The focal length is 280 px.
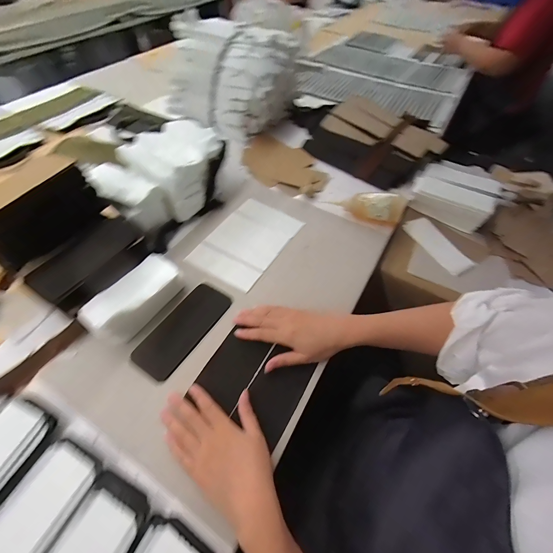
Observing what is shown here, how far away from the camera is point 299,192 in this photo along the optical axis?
0.626 m

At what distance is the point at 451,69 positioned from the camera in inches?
43.81

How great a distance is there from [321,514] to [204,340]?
1.000 feet

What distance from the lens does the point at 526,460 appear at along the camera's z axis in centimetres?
20.2

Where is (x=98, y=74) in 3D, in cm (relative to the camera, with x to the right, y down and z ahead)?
(-65.7, -74.3, 101.7)

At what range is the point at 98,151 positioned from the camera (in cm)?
69.7

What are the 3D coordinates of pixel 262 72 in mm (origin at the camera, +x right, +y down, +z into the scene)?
(-34, -492, 663)

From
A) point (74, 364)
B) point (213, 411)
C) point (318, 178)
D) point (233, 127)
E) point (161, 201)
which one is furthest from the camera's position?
point (233, 127)

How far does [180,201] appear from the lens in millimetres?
548

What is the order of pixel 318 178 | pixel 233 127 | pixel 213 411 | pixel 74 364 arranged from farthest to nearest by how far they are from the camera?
pixel 233 127
pixel 318 178
pixel 74 364
pixel 213 411

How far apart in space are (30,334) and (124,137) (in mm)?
558

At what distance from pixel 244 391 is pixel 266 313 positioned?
0.401 ft

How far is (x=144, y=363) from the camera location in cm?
41.9

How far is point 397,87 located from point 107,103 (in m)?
0.988

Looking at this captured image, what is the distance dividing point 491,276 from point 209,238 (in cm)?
56.0

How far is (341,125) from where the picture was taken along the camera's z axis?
697 millimetres

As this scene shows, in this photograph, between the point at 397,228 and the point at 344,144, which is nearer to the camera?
the point at 397,228

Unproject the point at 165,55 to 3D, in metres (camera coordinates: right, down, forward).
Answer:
(-0.399, -0.793, 0.990)

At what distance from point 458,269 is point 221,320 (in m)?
0.458

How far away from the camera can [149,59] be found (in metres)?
1.014

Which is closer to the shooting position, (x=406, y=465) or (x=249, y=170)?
(x=406, y=465)

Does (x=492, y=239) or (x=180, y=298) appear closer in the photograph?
(x=180, y=298)

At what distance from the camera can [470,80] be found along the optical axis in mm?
1117
